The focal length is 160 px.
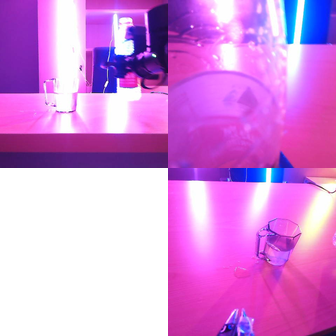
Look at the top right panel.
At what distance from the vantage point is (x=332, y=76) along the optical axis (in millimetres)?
454

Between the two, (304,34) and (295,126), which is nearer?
(295,126)

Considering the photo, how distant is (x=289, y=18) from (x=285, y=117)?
2.913 feet

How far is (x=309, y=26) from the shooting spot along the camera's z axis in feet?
3.544

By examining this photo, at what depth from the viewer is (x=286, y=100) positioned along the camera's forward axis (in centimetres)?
35.6

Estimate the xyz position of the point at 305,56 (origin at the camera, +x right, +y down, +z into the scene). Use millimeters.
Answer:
(192, -98, 588)

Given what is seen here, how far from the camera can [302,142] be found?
0.257 metres

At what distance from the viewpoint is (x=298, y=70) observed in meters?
0.489

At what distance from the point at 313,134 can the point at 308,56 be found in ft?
1.250

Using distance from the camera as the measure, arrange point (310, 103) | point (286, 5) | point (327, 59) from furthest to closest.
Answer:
1. point (286, 5)
2. point (327, 59)
3. point (310, 103)

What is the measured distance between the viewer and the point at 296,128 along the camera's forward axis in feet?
0.933

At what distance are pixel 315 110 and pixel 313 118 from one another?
2.6cm

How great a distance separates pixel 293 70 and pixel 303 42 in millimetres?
690

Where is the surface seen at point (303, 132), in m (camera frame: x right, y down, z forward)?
(0.087, 0.082, 0.275)

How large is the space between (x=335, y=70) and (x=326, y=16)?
0.784 meters

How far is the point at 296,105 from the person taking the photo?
34.1cm

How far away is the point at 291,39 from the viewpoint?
1068 mm

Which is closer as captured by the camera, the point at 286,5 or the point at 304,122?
the point at 304,122

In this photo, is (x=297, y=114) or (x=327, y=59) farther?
(x=327, y=59)

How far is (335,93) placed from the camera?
38.0 centimetres

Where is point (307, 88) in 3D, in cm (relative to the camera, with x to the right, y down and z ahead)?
(13.6, 1.2, 40.0)

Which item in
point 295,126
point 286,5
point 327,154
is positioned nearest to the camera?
point 327,154

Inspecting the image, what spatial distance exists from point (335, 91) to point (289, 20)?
77.6 centimetres
